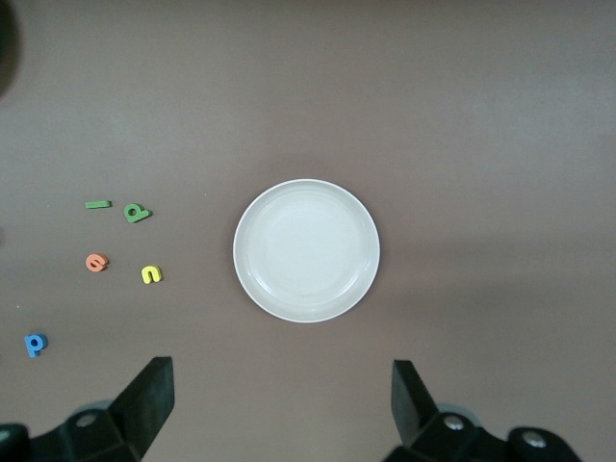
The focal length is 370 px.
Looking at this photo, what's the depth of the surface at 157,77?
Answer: I'd estimate 495 mm.
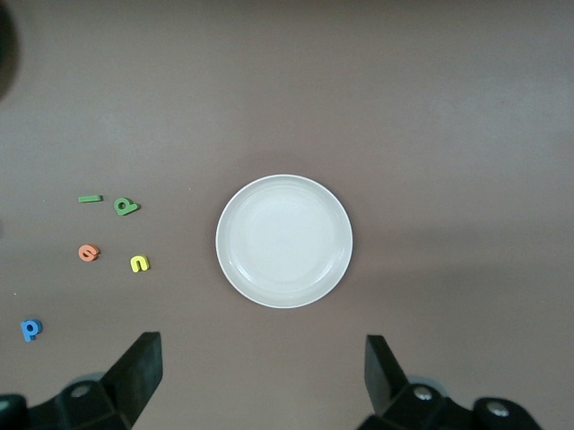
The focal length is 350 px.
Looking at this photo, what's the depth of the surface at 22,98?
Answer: I'd estimate 501 mm.
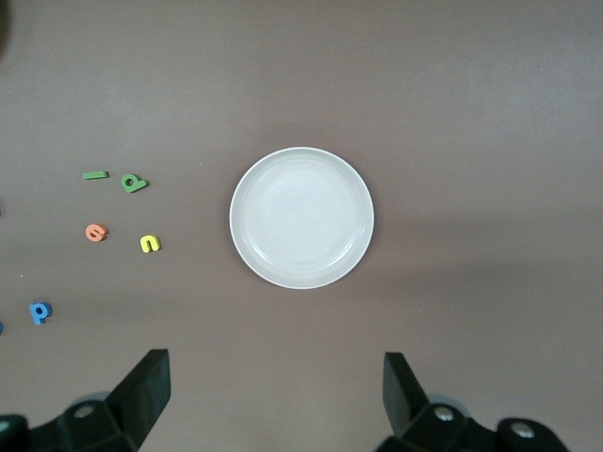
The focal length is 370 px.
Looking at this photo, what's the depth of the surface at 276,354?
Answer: I'd estimate 570 mm.
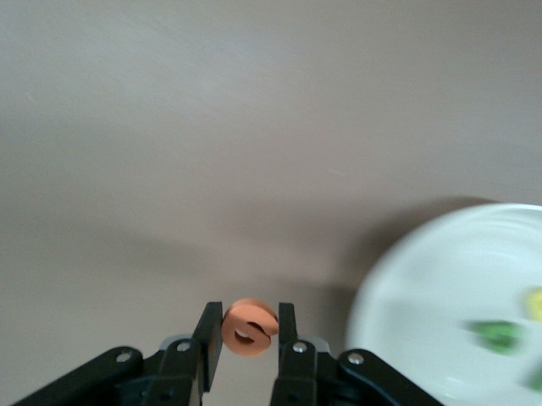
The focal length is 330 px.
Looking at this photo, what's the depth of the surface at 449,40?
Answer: I'd estimate 215 mm.
